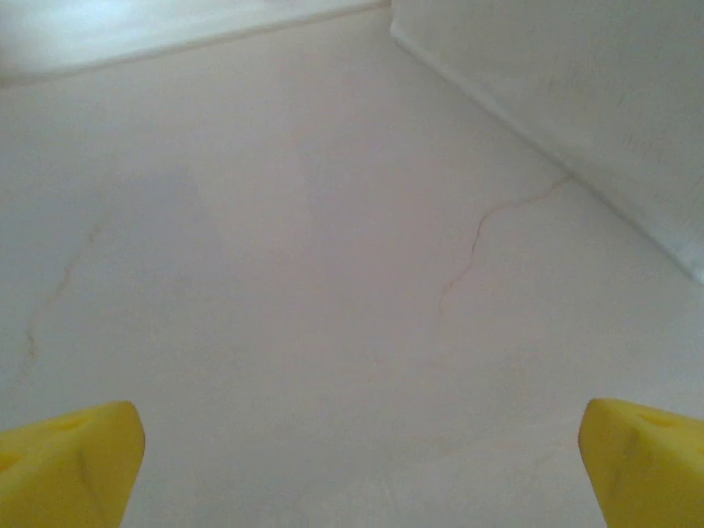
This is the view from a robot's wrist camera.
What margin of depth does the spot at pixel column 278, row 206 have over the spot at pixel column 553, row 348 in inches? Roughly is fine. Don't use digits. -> Three inches
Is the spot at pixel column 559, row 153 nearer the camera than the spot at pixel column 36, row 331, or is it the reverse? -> The spot at pixel column 36, row 331
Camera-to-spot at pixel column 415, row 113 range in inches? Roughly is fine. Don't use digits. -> Eleven inches
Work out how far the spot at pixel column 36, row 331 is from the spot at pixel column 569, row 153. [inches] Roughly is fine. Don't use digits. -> Eleven inches
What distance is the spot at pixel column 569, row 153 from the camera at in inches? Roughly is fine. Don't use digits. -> Nine inches
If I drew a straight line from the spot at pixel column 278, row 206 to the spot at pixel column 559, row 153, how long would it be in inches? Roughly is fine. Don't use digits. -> Six inches
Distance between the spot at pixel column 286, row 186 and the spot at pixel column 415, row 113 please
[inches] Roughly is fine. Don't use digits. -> Four inches
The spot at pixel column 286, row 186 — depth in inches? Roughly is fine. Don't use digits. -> Ten inches
